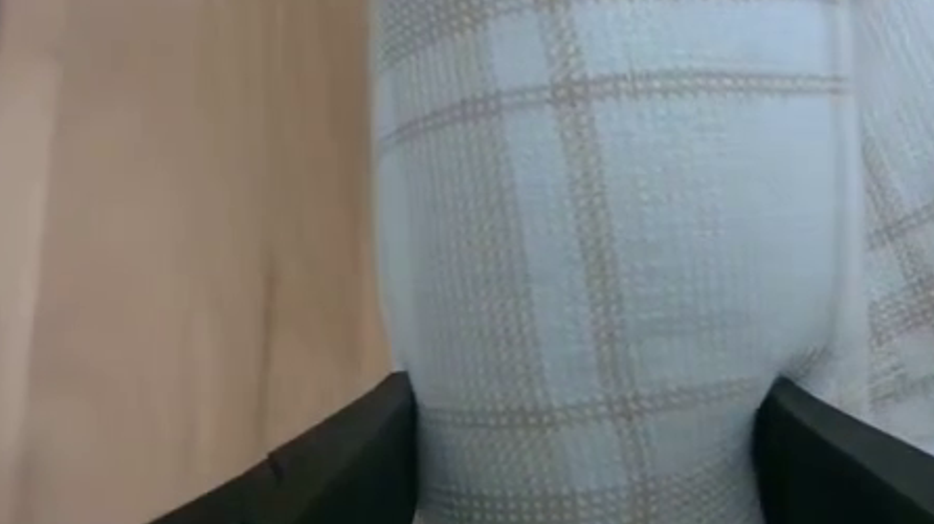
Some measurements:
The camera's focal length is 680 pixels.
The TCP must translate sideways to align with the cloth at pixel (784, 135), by 26 mm right.
